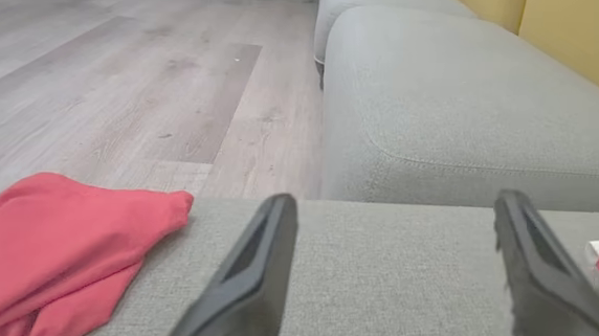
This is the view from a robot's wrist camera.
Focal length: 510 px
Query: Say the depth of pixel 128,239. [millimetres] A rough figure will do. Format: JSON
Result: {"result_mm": 349}
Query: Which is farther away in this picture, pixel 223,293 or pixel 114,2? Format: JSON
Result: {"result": "pixel 114,2"}
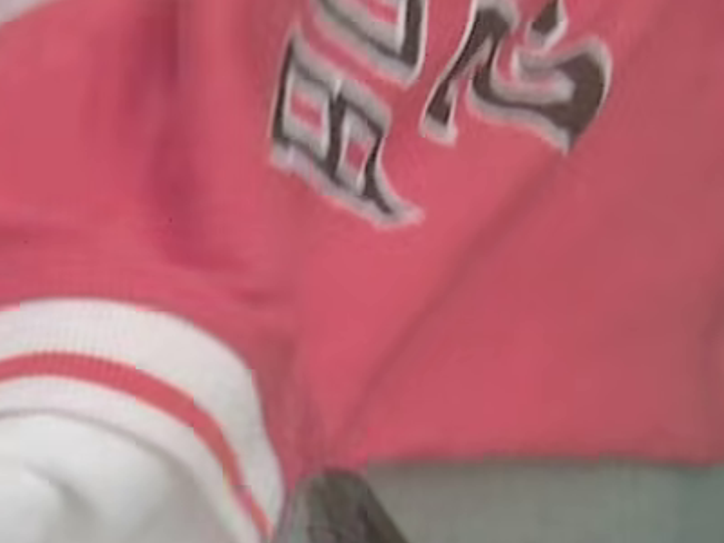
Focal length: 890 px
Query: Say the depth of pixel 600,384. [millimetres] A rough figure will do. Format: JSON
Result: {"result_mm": 315}
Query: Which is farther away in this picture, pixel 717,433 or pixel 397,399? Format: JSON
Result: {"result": "pixel 717,433"}
